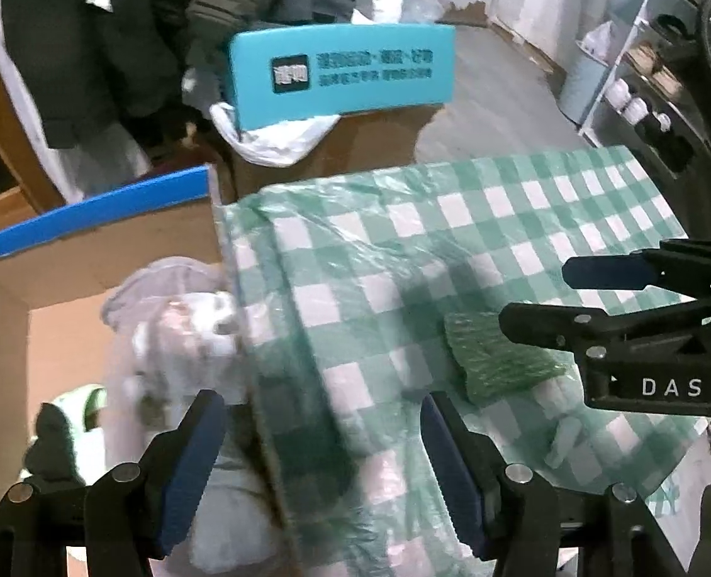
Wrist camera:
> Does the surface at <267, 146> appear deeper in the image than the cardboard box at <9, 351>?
yep
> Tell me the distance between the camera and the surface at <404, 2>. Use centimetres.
47.2
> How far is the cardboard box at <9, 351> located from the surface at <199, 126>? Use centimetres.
67.7
